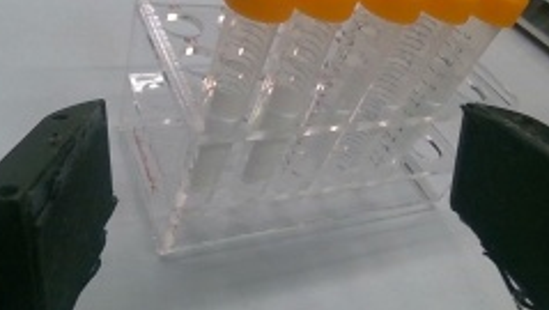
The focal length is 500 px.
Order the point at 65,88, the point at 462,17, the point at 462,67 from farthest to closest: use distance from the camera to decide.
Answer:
the point at 65,88 > the point at 462,67 > the point at 462,17

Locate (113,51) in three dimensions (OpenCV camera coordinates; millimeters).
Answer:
(-95, -61, 284)

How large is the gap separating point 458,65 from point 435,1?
0.038 m

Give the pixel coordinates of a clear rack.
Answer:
(285, 205)

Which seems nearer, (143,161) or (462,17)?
(462,17)

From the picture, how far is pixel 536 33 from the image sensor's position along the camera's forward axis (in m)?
0.464

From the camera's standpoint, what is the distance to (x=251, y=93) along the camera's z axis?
16.4cm

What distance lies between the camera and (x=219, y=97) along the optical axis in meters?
0.161

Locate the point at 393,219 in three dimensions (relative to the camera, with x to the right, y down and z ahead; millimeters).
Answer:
(59, 32, 259)

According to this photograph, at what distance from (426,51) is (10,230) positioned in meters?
0.155

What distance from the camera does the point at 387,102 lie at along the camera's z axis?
201 mm

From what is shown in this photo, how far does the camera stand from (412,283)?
0.769ft

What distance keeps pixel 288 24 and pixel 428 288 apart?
0.146 meters

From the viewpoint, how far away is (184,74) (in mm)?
174

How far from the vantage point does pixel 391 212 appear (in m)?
0.261

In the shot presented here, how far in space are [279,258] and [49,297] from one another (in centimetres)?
15.7

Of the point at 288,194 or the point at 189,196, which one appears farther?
the point at 288,194

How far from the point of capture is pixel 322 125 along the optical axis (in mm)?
184
